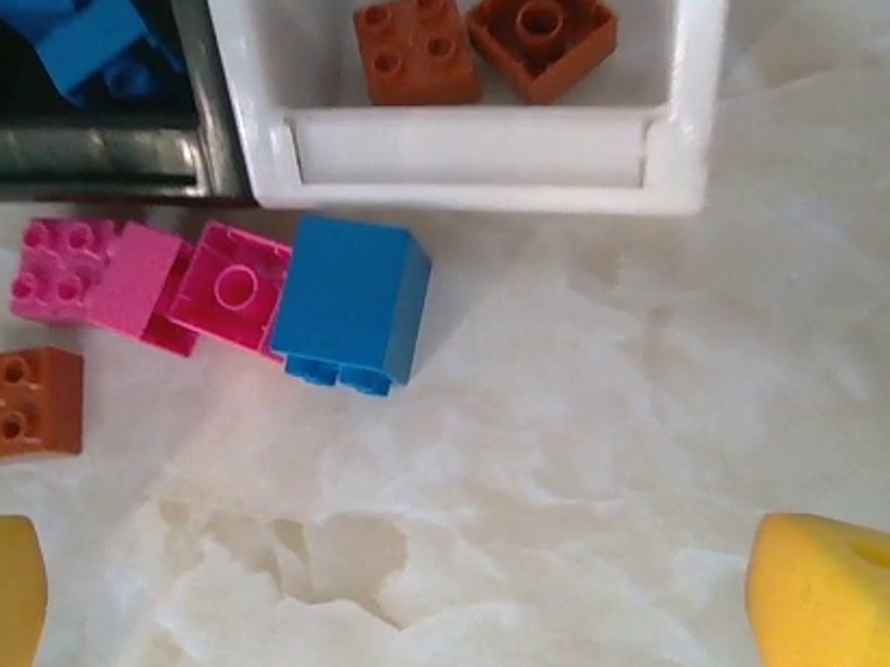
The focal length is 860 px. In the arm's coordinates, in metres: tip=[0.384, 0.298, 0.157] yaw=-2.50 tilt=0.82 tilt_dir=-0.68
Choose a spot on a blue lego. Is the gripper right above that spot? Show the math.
Blue lego: pixel (351, 297)
Where the gripper would land: (534, 542)
Offset right in the picture ≈ -0.041 m
Offset up in the picture ≈ 0.062 m
Picture right, in the arm's axes = (cos(yaw), sin(yaw)) = (cos(-2.50), sin(-2.50)) = (-0.801, -0.598)
Picture up, in the arm's axes = (-sin(yaw), cos(yaw)) = (0.598, -0.801)
Move = offset right × picture right + offset up × picture up = -0.041 × (-0.801, -0.598) + 0.062 × (0.598, -0.801) = (0.070, -0.025) m
Target = tip + move = (0.384, 0.298) + (0.070, -0.025) = (0.454, 0.273) m
Length of the move = √(0.070² + (-0.025)²) = 0.074 m
Lined up (within 0.02 m)? 0.074 ≥ 0.02, so no
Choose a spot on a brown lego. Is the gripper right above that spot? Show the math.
Brown lego: pixel (20, 401)
Where the gripper would land: (534, 542)
Offset right in the picture ≈ -0.147 m
Offset up in the picture ≈ 0.040 m
Picture right, in the arm's axes = (cos(yaw), sin(yaw)) = (cos(-2.50), sin(-2.50)) = (-0.801, -0.598)
Picture up, in the arm's axes = (-sin(yaw), cos(yaw)) = (0.598, -0.801)
Move = offset right × picture right + offset up × picture up = -0.147 × (-0.801, -0.598) + 0.040 × (0.598, -0.801) = (0.142, 0.056) m
Target = tip + move = (0.384, 0.298) + (0.142, 0.056) = (0.526, 0.354) m
Length of the move = √(0.142² + 0.056²) = 0.153 m
Lined up (within 0.02 m)? 0.153 ≥ 0.02, so no
